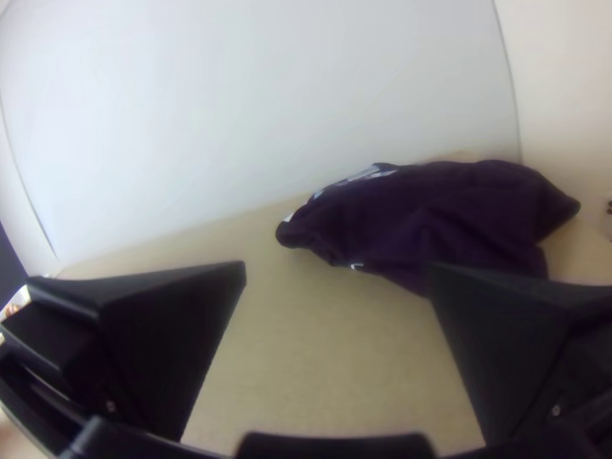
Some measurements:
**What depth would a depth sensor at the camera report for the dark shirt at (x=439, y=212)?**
It's 213 millimeters away.

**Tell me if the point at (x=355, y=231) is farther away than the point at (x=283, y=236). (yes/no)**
No.

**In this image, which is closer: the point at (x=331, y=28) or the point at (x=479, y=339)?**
The point at (x=479, y=339) is closest.

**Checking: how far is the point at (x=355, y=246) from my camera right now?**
It's roughly 292 millimeters from the lens.

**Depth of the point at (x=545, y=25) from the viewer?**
Roughly 374 millimeters.

